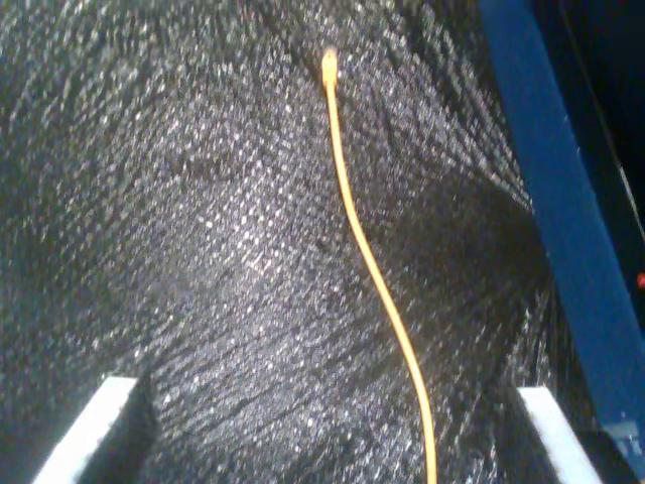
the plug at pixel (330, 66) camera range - 20.3 inches
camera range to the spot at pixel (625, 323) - 19.4 inches
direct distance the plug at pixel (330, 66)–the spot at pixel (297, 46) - 1.3 inches
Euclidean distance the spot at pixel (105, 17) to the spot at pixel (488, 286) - 14.7 inches
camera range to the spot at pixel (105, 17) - 19.9 inches
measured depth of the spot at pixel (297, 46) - 20.4 inches
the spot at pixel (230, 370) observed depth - 16.6 inches
